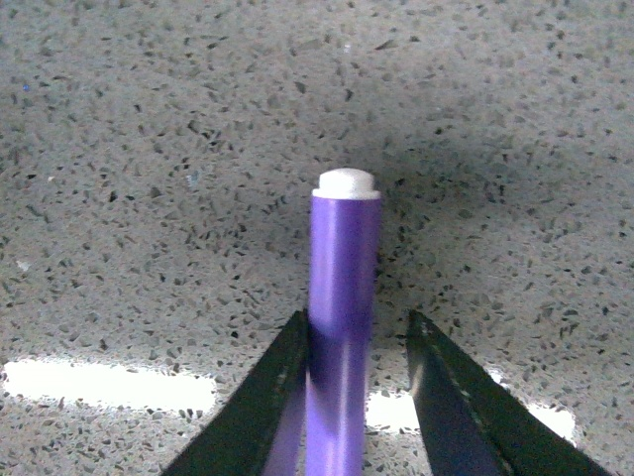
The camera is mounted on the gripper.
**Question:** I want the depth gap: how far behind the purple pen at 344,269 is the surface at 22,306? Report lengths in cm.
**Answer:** 2.1 centimetres

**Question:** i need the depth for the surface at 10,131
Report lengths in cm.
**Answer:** 9.9 centimetres

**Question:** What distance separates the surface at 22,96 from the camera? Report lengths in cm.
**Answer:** 9.7 centimetres

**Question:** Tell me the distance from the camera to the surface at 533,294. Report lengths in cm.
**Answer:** 10.3 centimetres

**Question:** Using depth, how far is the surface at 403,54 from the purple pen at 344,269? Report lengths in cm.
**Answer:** 5.3 centimetres

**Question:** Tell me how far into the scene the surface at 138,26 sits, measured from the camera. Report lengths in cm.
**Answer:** 9.4 centimetres

